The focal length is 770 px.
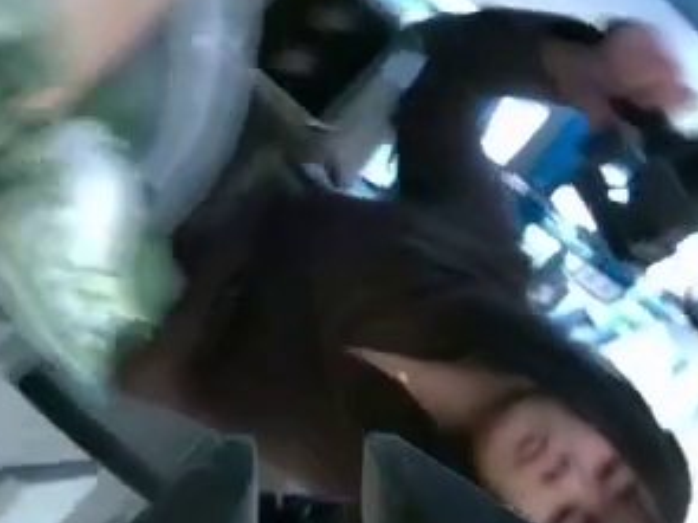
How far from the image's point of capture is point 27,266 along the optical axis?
0.110 m

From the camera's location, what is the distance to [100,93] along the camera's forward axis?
0.713 feet

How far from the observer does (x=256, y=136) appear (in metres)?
0.227

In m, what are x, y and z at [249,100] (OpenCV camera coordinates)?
(-0.030, -0.046, 0.226)

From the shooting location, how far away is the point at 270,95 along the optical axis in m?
0.226

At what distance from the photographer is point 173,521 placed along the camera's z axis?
2.80 inches

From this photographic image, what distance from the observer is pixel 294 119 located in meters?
0.225

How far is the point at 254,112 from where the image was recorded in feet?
0.741

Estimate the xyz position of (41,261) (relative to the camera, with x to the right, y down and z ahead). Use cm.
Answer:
(-4.8, 0.0, 11.3)

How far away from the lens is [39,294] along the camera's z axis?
11.7 cm

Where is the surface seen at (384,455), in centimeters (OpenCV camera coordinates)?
(0.4, 2.5, 9.7)

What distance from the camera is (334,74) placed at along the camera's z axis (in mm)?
229
